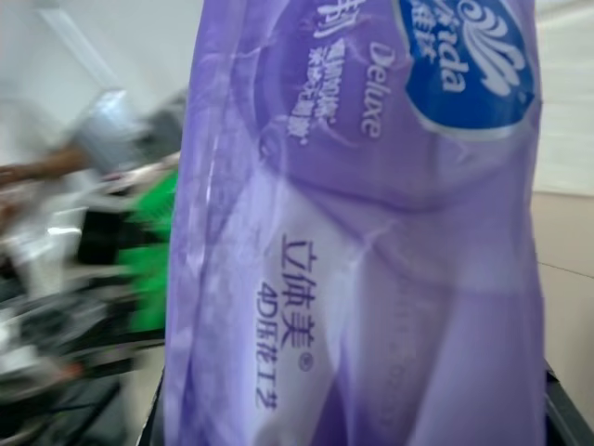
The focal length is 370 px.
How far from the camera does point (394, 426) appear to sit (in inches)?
2.32

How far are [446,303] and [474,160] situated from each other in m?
0.027

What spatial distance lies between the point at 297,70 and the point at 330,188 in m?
0.022

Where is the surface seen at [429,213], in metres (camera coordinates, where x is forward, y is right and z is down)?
(0.065, 0.024, -0.002)

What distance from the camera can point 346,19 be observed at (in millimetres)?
64

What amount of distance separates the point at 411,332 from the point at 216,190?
0.138 feet

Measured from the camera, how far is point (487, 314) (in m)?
0.061

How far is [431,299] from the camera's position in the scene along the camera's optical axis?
0.062 meters

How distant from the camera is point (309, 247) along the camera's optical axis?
0.062 m

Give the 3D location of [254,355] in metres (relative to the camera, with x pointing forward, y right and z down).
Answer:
(0.060, -0.006, 0.022)

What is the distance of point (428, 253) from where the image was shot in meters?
0.064

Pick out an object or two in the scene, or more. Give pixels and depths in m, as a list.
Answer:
- pack (371,261): 0.061 m

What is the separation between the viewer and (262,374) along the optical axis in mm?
59

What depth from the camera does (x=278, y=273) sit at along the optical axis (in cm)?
6.1
